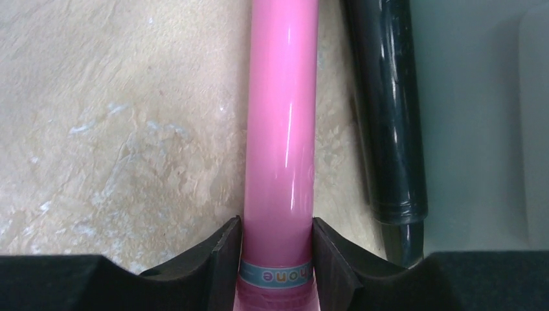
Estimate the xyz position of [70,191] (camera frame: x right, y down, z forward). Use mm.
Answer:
(-97, 15, 129)

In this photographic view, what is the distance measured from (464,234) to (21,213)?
0.21 m

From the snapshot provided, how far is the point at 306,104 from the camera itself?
0.13 meters

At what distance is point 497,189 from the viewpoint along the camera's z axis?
12.0 centimetres

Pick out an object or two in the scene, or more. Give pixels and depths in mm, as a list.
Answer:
- black mic (388, 116): 143 mm

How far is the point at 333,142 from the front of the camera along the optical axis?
6.65 inches

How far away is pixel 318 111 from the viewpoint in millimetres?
164

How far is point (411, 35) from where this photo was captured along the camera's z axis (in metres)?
0.14

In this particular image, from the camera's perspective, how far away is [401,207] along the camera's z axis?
152 mm

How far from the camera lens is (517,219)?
0.371 ft

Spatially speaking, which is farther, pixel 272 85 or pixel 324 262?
pixel 272 85

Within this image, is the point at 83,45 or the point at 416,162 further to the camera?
the point at 416,162

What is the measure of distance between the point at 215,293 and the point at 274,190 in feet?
0.17

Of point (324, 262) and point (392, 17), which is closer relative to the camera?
point (324, 262)

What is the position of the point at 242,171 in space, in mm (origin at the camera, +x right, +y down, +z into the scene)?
(-20, 7, 153)

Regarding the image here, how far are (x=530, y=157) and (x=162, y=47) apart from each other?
0.16 meters

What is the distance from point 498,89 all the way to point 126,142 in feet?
0.54

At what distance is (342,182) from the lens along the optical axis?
17.3cm
